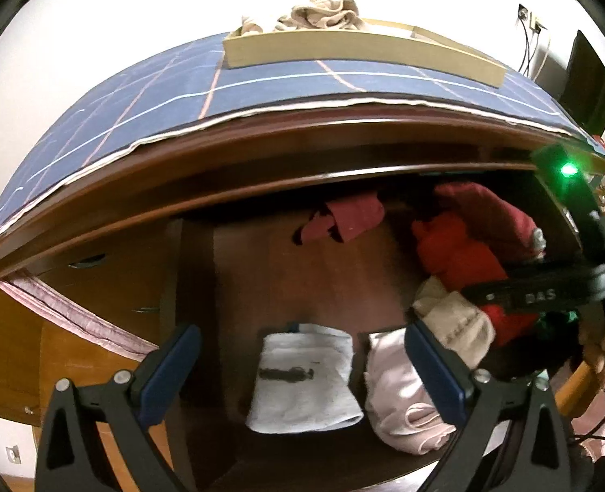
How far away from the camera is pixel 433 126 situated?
13.7 centimetres

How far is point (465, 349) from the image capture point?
15.3 cm

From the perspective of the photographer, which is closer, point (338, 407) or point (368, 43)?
point (338, 407)

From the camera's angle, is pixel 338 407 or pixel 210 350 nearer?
pixel 338 407

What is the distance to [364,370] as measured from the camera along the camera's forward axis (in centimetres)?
18.1

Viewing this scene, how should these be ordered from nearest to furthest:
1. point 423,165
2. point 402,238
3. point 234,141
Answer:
point 234,141 < point 423,165 < point 402,238

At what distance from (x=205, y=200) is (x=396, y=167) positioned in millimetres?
144

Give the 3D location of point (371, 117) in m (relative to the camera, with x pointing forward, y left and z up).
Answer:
(0.130, -0.041, 0.077)

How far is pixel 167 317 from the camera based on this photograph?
5.41 inches

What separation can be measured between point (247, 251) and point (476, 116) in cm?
24.6

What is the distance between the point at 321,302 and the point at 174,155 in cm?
16.6

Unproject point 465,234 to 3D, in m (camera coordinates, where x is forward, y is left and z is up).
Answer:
(0.214, -0.165, 0.013)

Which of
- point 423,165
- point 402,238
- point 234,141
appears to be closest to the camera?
point 234,141

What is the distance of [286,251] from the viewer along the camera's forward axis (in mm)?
247

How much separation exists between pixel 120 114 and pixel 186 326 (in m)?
0.221

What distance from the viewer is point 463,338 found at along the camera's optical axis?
0.510 ft

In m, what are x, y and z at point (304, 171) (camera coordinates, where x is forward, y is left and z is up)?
(0.165, -0.001, 0.051)

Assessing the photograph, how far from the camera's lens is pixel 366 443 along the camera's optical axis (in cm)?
15.2

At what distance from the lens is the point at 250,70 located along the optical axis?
183mm

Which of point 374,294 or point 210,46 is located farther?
point 210,46

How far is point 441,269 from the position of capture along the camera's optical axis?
0.691 ft

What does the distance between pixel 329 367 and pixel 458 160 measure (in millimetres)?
197

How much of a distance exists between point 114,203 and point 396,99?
207mm
